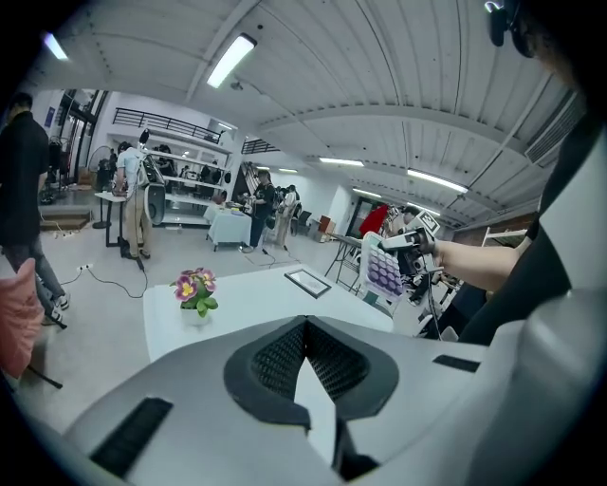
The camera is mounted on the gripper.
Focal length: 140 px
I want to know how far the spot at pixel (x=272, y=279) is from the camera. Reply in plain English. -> The spot at pixel (x=272, y=279) is at a depth of 0.64 meters.
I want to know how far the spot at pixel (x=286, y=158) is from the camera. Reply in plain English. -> The spot at pixel (x=286, y=158) is at a depth of 4.97 meters.
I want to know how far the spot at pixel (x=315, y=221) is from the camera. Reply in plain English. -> The spot at pixel (x=315, y=221) is at a depth of 5.42 meters.
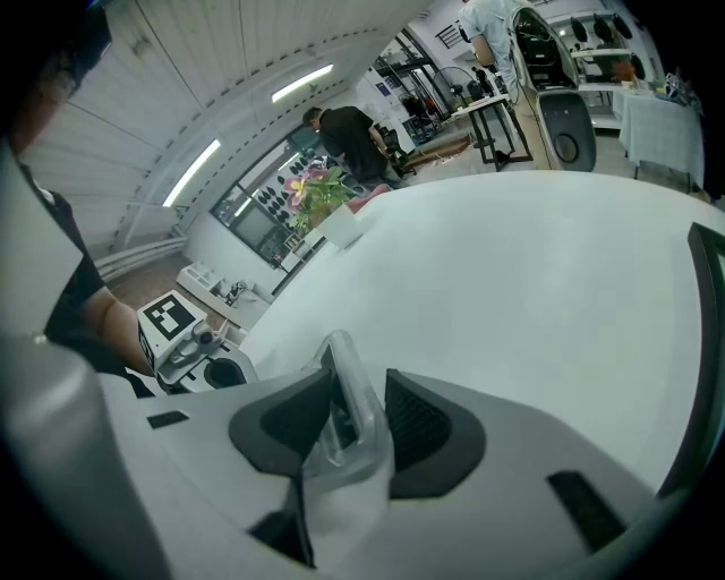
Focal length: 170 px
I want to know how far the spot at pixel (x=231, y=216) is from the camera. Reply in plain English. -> The spot at pixel (x=231, y=216) is at a depth of 3.31 meters.
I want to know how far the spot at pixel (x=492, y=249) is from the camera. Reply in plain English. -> The spot at pixel (x=492, y=249) is at a depth of 0.12 meters.
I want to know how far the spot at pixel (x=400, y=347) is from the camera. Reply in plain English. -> The spot at pixel (x=400, y=347) is at a depth of 0.13 meters.
